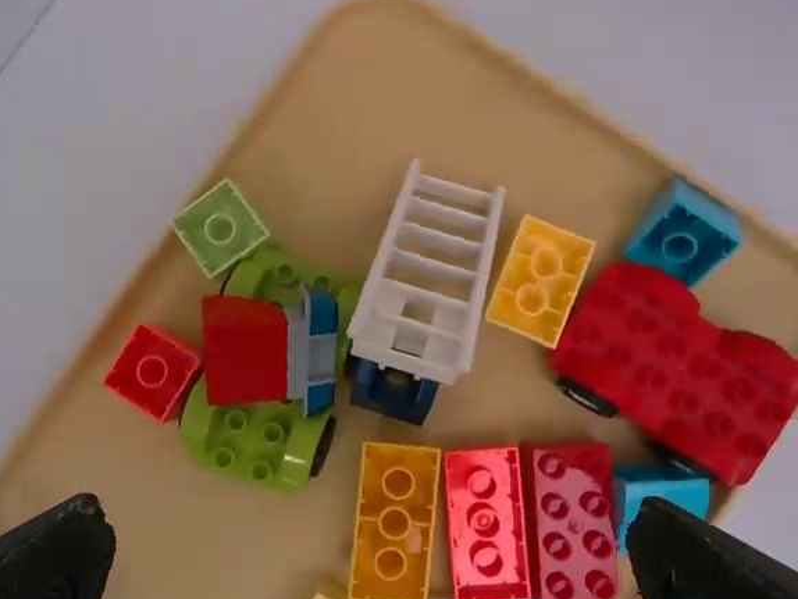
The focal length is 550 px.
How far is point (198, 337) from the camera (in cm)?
25.2
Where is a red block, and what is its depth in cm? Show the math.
Pixel: (485, 526)
Endpoints: (448, 529), (524, 522)
Span in the image = √((524 - 448)² + (529 - 522)²) = 76 px
True span ≈ 3.2 cm
Depth = focal length · true span / span in the image = 550 · 3.2 / 76 = 23.2 cm
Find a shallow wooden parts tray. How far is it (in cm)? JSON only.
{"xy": [367, 96], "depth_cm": 25.6}
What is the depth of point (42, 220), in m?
0.262
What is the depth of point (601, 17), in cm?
25.3
